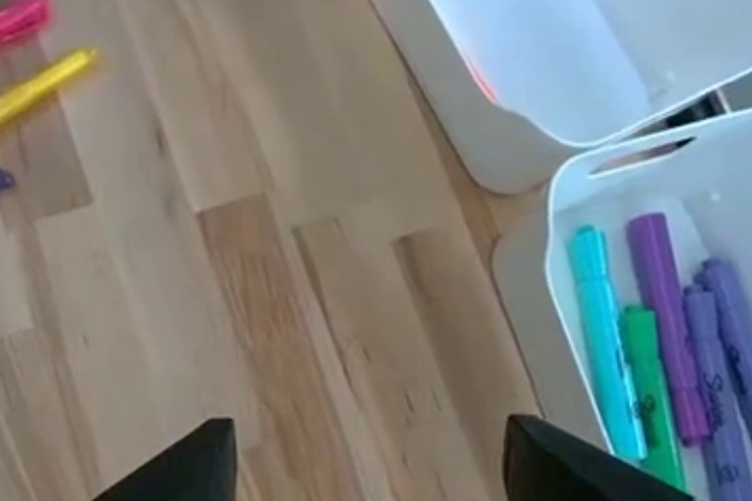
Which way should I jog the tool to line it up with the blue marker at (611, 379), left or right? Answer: Right for the blue marker at (611, 379).
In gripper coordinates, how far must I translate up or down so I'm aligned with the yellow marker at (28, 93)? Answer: It's 4.6 centimeters up.
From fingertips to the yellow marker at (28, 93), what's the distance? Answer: About 29.7 centimeters from the yellow marker at (28, 93).
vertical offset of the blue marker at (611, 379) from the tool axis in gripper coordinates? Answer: Shift 8.6 centimeters down.
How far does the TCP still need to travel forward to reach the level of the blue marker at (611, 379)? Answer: The blue marker at (611, 379): 20.9 centimeters.
